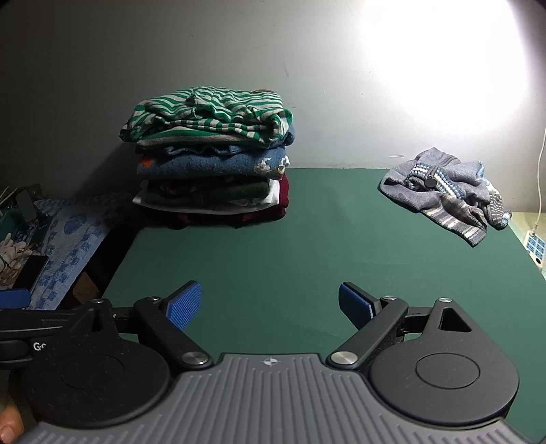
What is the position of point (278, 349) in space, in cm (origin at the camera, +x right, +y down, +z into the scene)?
(0.8, 14.5, 26.4)

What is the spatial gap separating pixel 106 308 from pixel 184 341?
0.137 ft

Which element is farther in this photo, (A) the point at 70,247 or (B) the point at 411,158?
(B) the point at 411,158

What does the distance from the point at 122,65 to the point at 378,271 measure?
67.8 cm

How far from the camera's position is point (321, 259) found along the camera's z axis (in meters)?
0.373

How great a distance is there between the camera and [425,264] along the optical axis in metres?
0.344

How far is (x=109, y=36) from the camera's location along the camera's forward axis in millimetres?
388

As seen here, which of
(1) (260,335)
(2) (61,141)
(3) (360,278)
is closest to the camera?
(1) (260,335)

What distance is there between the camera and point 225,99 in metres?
0.392

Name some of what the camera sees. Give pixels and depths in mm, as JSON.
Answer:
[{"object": "crumpled grey striped sweater", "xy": [447, 191], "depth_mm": 448}, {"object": "green table", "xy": [307, 246], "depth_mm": 396}]

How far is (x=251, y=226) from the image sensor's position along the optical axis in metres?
0.440

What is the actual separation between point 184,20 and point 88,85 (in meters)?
0.301

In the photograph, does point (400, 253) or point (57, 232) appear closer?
point (400, 253)

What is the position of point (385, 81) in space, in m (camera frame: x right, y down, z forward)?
(0.256, -0.317, 0.470)

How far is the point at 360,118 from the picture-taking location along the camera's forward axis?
52.9 centimetres

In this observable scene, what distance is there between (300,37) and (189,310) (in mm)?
536

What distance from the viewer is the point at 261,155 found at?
14.68 inches

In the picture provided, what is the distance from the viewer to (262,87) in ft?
1.619
